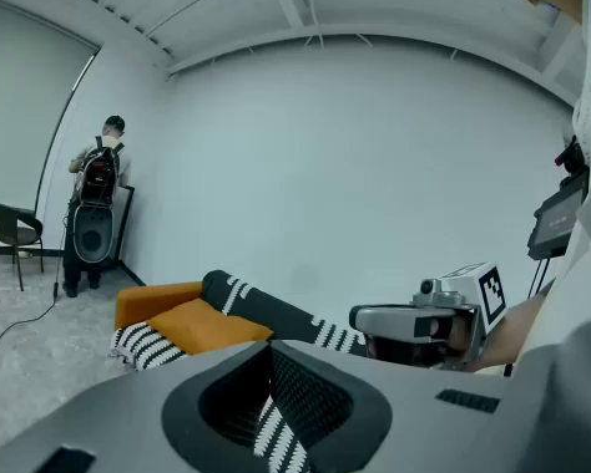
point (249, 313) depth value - 999 mm
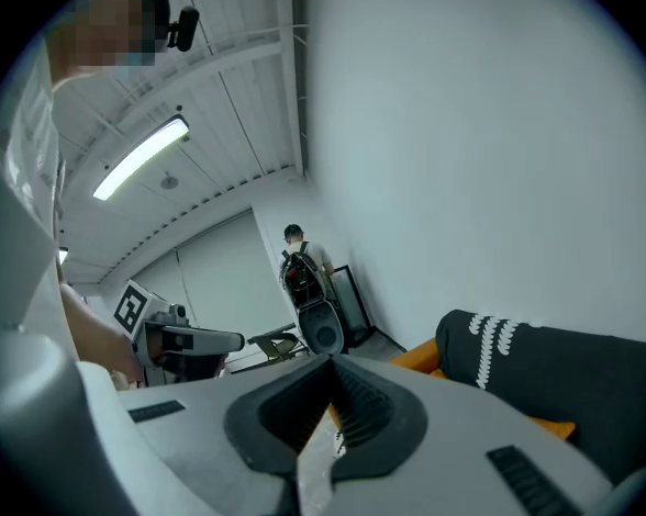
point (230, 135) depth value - 1570 mm
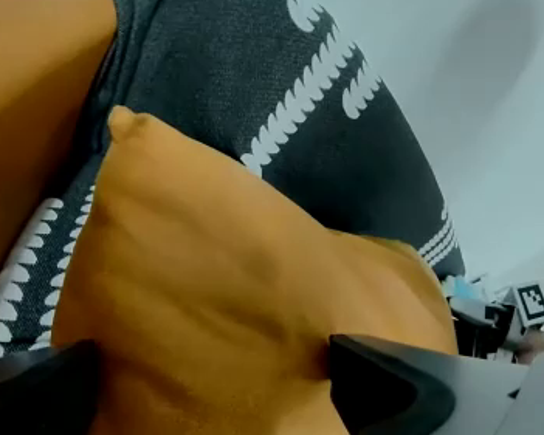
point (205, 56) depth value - 212 mm
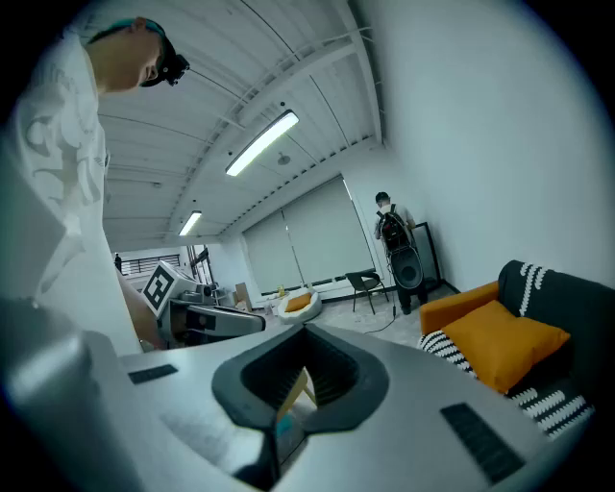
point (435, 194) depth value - 1258 mm
